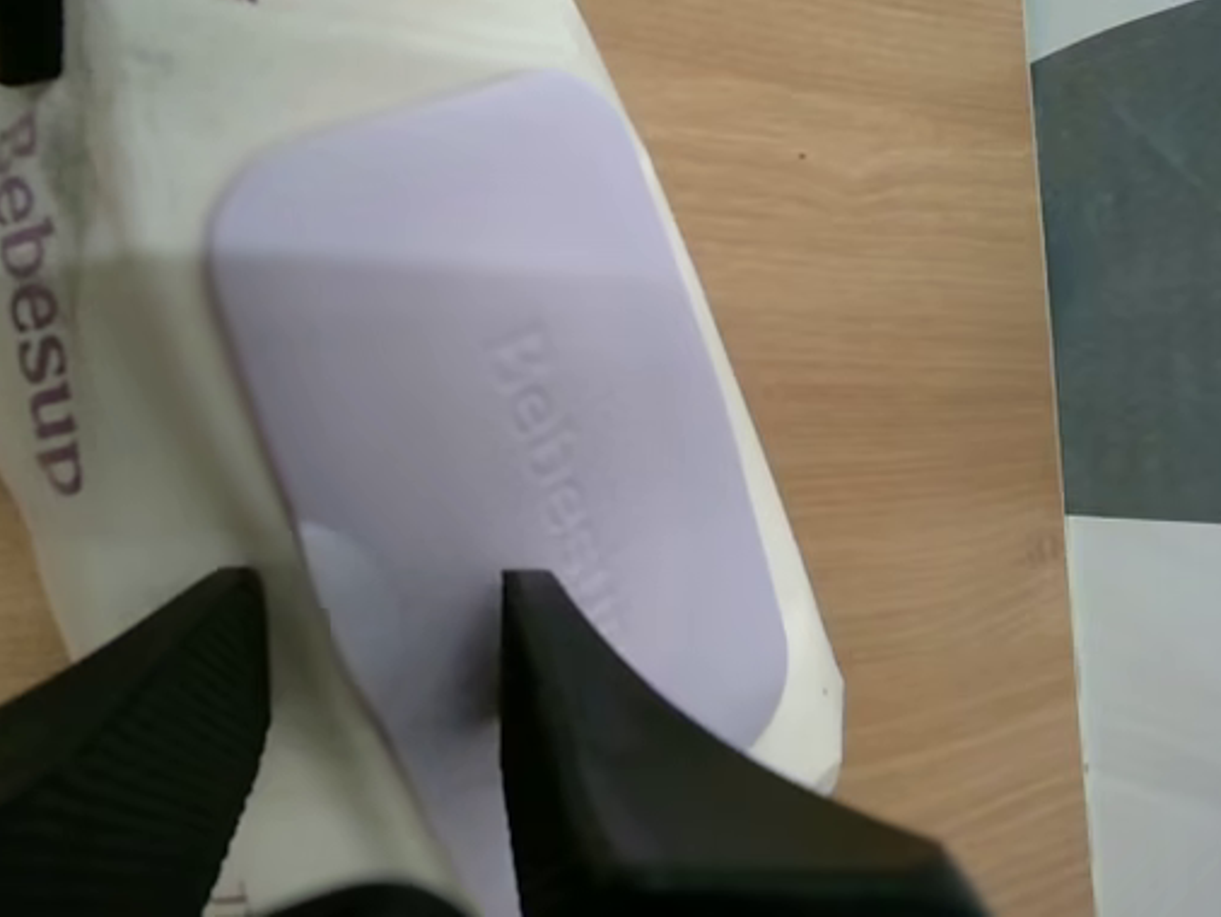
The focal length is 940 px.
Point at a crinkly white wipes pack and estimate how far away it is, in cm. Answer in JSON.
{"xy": [310, 290], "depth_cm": 10.7}
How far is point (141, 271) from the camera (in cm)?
10.5
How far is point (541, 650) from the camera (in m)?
0.087
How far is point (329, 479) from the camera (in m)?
0.107
